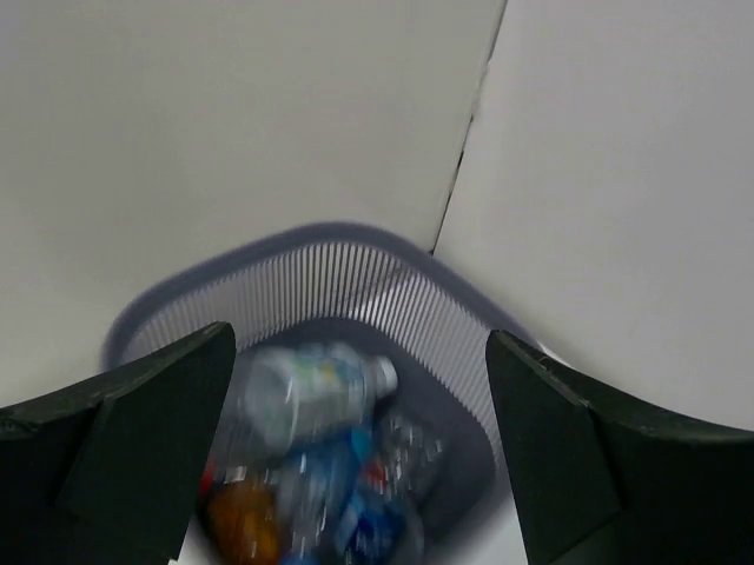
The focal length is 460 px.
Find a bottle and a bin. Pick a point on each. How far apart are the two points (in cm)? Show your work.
Bottle: at (308, 393), depth ≈ 39.0 cm
Bin: at (349, 283), depth ≈ 42.1 cm
Gap across the image ≈ 9.9 cm
Depth gap = 42.1 − 39.0 = 3.1 cm
Straight-line distance = √(gap across the image² + depth gap²) = √(9.9² + 3.1²) = 10.4 cm
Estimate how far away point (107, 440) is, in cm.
8.2
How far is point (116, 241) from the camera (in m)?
0.43
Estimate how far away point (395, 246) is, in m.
0.39
